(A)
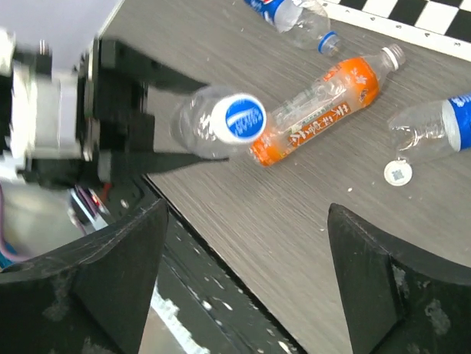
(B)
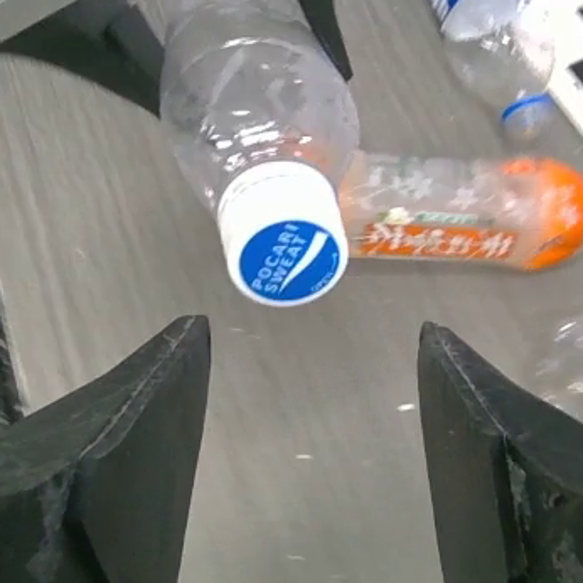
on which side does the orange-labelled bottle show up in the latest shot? Right
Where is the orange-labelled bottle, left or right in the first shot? Right
